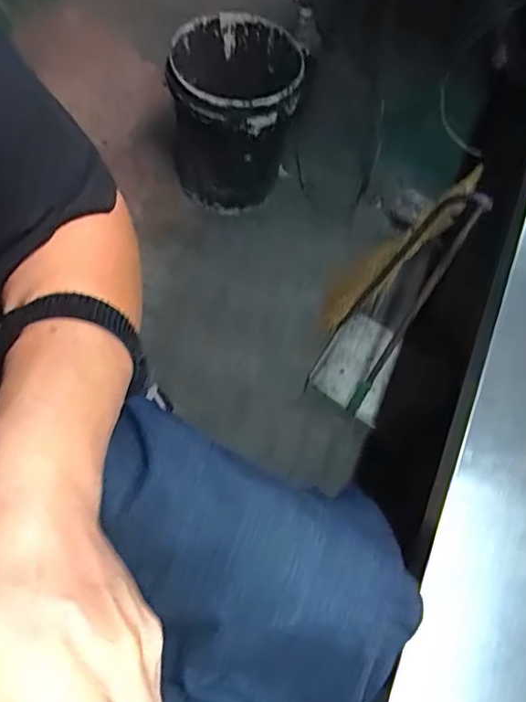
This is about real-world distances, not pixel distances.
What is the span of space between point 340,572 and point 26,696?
0.997 feet

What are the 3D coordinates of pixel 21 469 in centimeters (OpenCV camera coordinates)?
(-9.6, 4.7, 21.7)

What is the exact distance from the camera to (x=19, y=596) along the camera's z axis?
0.17m

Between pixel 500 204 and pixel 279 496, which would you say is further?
pixel 500 204

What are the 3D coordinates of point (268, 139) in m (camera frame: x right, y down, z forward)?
(0.013, -0.497, 1.360)

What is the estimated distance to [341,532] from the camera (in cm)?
43.9

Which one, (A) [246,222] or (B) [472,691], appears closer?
(B) [472,691]

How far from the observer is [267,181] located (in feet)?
4.75

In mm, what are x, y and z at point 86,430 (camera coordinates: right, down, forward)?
(-80, 36, 248)

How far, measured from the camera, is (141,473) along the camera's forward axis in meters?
0.45

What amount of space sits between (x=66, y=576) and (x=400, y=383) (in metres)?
1.21

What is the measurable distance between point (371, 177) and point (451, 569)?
142.8cm

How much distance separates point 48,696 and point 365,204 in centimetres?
170.2

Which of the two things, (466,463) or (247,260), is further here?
(247,260)

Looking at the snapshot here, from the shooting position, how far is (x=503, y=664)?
44.9 cm

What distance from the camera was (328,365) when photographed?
1.37m

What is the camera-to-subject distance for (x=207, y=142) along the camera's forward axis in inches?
53.62

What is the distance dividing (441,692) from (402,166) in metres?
1.49

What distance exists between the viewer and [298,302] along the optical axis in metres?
1.46

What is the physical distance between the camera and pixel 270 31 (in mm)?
1379

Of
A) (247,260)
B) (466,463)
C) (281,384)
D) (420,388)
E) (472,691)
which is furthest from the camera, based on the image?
(247,260)

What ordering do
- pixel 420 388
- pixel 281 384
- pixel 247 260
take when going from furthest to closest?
pixel 247 260
pixel 281 384
pixel 420 388

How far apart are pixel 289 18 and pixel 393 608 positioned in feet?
4.97
